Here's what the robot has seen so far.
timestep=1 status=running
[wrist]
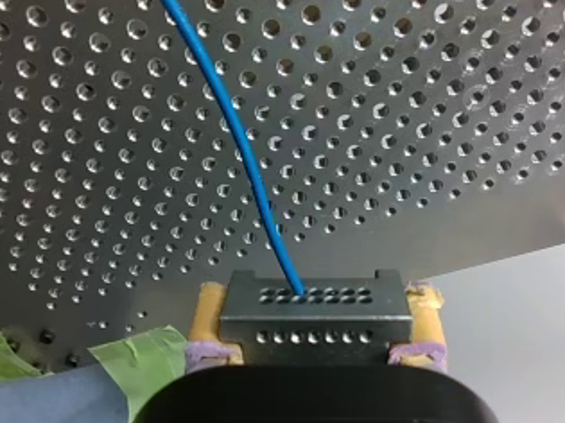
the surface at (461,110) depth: 11.4 inches
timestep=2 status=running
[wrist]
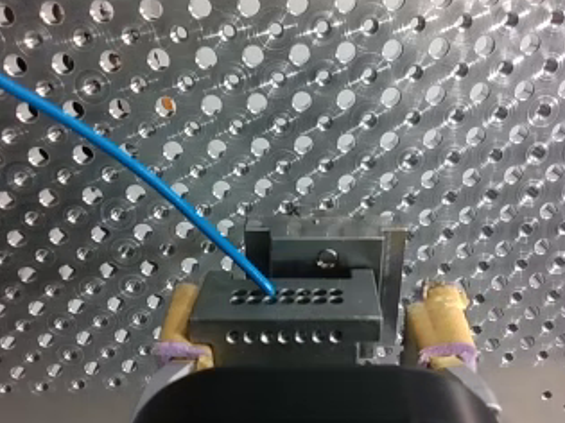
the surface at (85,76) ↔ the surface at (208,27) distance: 2.3 inches
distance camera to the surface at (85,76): 9.7 inches
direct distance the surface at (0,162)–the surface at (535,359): 12.0 inches
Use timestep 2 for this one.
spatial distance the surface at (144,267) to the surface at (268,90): 4.4 inches
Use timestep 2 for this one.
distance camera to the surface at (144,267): 11.1 inches
